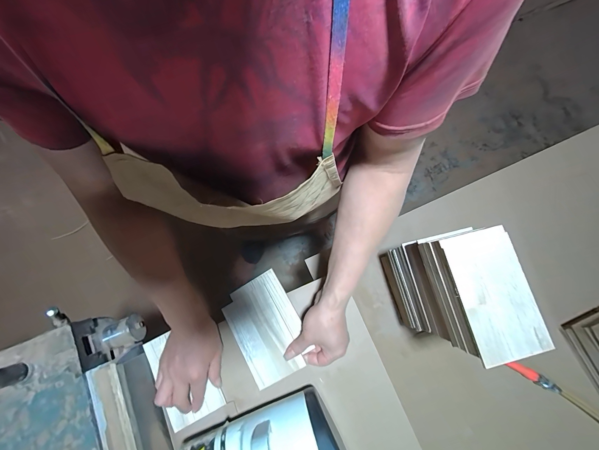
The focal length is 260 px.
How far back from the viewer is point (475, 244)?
375 mm

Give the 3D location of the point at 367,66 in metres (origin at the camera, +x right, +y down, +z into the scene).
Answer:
(0.044, -0.102, 0.168)

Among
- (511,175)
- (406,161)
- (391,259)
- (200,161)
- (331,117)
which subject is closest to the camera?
(331,117)

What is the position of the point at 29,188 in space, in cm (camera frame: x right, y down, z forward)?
(-149.6, -20.3, 144.8)

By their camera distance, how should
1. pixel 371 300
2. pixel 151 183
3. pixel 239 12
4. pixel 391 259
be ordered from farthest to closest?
pixel 371 300 > pixel 391 259 > pixel 151 183 > pixel 239 12

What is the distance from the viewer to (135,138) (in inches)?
8.79

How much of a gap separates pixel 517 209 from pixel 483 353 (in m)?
1.418

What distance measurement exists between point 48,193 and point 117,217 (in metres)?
1.625

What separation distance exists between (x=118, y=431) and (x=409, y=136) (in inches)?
22.15

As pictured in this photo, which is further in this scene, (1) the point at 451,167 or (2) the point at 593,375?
(1) the point at 451,167

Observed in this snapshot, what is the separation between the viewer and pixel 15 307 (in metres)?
1.369

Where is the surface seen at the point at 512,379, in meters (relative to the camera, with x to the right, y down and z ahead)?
(0.509, 0.369, 0.625)

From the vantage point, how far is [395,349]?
593 mm

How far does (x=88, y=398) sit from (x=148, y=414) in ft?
0.335

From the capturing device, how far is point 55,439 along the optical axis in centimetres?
41.5

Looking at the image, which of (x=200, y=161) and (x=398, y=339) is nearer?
(x=200, y=161)

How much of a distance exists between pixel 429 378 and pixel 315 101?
2.158 ft

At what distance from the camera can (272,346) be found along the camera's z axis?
471 mm

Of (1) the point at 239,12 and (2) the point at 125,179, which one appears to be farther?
(2) the point at 125,179

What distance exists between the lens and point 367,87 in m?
0.184

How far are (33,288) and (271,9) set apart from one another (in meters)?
2.016

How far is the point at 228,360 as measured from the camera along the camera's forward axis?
1.560 ft

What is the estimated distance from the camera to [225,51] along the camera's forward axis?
0.145 m
